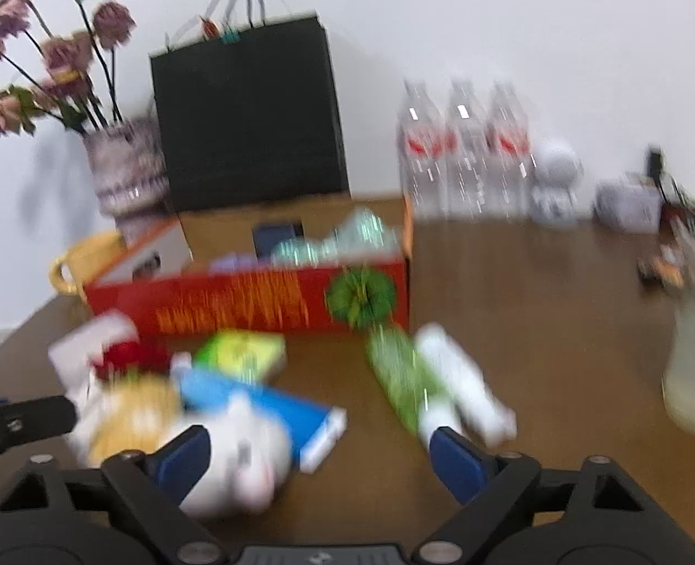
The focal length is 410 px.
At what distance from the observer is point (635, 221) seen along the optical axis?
56.0 centimetres

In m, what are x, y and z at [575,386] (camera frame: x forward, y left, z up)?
(0.259, -0.167, -0.070)

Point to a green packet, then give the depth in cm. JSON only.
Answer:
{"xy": [395, 373], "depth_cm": 25.8}

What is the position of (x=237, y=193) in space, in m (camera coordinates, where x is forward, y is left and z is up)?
(0.558, 0.153, 0.129)

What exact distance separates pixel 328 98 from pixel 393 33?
18.3 cm

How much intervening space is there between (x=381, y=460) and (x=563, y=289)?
0.290 metres

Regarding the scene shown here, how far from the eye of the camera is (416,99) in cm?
56.3

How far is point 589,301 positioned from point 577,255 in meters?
0.133

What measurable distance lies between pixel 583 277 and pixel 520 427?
0.263 meters

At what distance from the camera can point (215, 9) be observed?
0.533 metres

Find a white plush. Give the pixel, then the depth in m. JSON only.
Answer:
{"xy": [244, 461], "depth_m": 0.178}

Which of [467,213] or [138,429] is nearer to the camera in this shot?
[138,429]

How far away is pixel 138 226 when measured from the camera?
597 millimetres

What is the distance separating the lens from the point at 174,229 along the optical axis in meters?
0.544

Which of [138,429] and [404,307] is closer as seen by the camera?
[138,429]

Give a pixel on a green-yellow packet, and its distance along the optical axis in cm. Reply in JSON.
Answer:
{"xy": [244, 351], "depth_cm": 30.9}

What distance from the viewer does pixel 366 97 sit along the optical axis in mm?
598

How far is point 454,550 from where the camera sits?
0.053m

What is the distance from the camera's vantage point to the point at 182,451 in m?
0.105

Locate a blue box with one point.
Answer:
(266, 406)

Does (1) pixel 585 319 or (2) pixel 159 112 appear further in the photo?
(2) pixel 159 112
